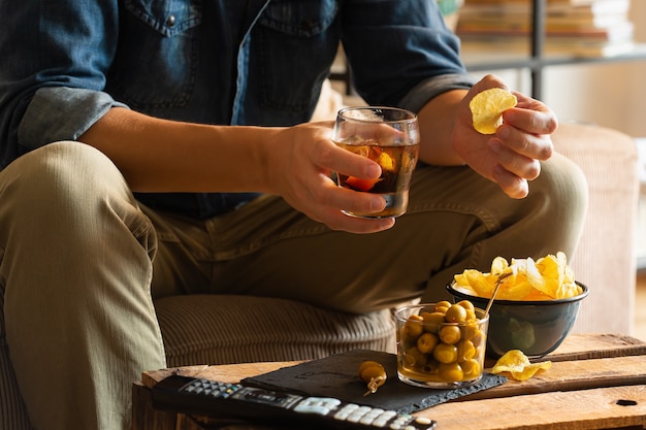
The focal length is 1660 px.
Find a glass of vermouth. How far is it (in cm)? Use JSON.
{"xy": [381, 149], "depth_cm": 163.6}
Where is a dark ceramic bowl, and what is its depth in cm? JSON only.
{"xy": [526, 323], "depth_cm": 166.0}
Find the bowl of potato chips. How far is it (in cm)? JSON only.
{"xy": [524, 302], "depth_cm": 165.3}
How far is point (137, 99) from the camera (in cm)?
207.2
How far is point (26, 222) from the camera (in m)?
1.695
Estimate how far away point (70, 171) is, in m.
1.710
